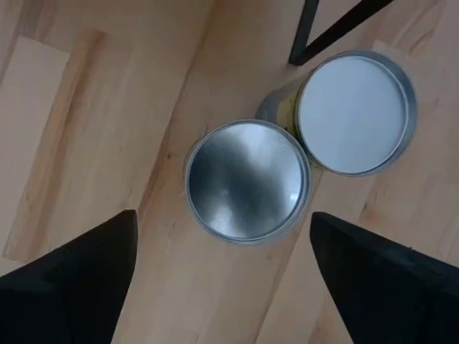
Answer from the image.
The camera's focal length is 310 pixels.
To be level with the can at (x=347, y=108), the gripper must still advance 74 mm.
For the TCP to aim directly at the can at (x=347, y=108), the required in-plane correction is 69 mm right and 32 mm up.
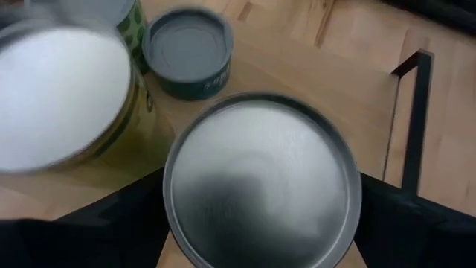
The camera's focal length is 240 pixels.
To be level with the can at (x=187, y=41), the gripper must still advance 98 mm.
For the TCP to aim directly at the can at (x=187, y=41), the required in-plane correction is 50 mm left and 61 mm up.
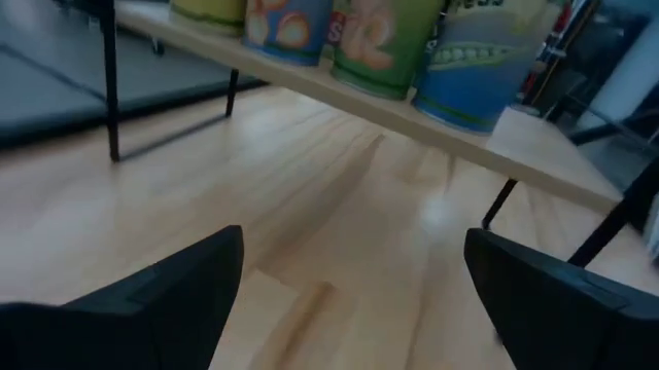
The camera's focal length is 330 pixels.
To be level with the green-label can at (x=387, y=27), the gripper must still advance 153 mm.
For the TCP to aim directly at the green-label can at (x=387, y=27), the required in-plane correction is 27 mm right and 81 mm up.
